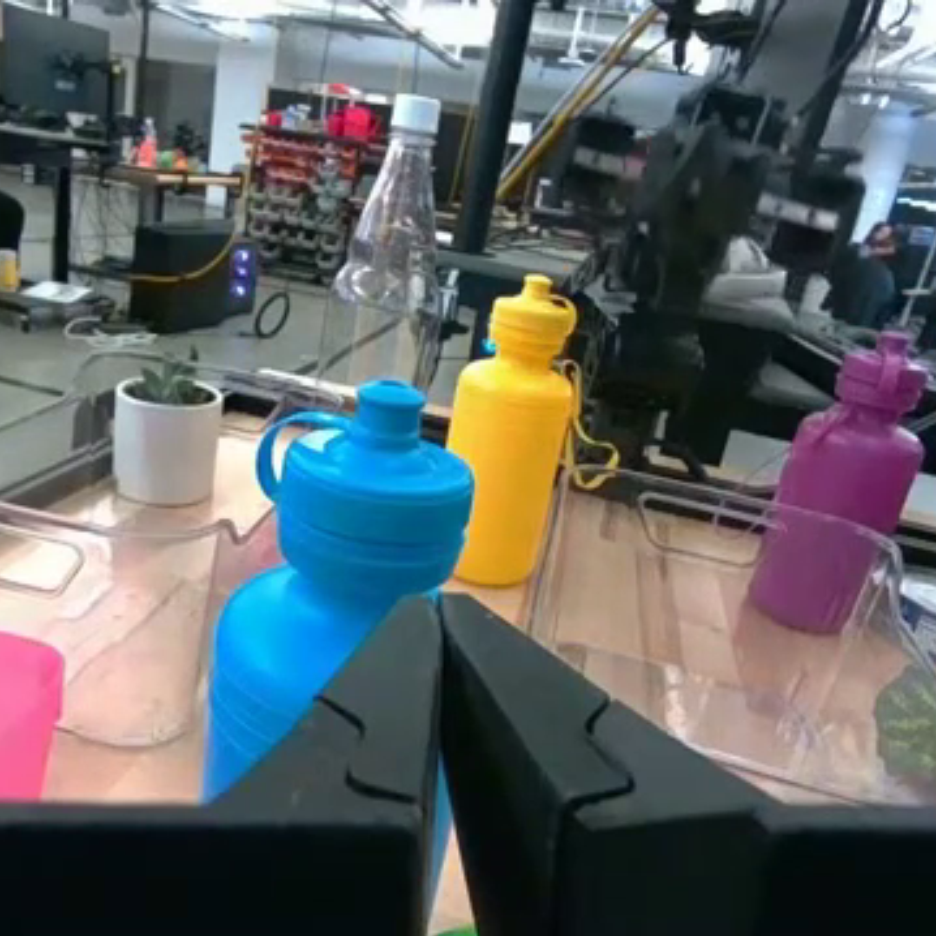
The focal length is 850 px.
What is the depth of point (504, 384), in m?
0.509
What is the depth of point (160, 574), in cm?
32.2
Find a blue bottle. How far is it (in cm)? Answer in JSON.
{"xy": [368, 494], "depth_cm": 18.4}
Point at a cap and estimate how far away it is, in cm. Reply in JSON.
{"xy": [885, 379], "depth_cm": 51.7}
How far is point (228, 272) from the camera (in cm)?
490.8
